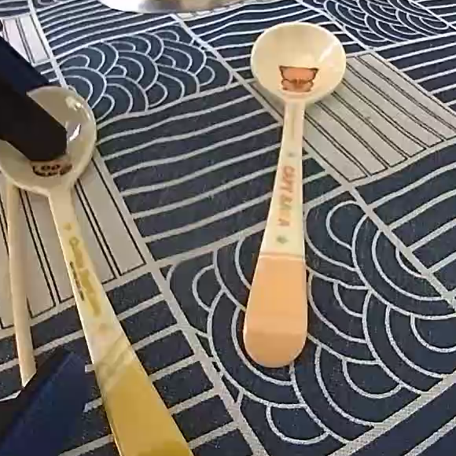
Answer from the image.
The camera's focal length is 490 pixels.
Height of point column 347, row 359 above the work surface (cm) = 0.0
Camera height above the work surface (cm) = 12.5
